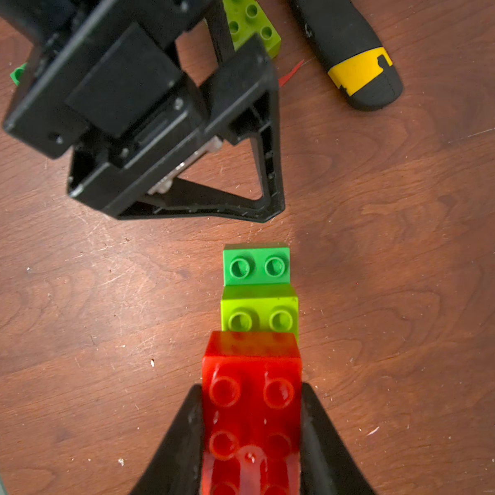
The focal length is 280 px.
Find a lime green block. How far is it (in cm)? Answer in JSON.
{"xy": [259, 308], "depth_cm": 10.0}
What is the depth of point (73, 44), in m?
0.065
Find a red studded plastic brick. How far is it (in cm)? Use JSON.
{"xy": [251, 361], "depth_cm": 8.3}
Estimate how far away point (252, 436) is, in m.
0.084
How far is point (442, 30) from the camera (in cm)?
20.8
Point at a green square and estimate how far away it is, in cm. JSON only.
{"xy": [256, 263], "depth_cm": 11.2}
